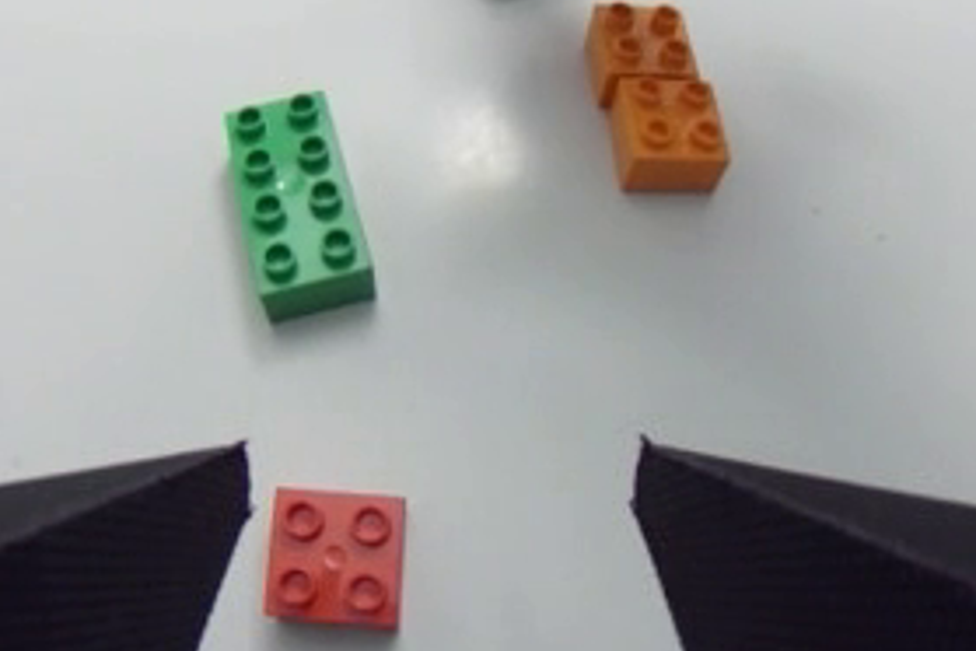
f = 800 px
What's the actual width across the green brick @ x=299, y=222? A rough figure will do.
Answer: around 3cm
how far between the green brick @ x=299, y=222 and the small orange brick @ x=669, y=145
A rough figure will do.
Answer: around 11cm
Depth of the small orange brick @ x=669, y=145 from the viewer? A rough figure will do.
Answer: around 23cm
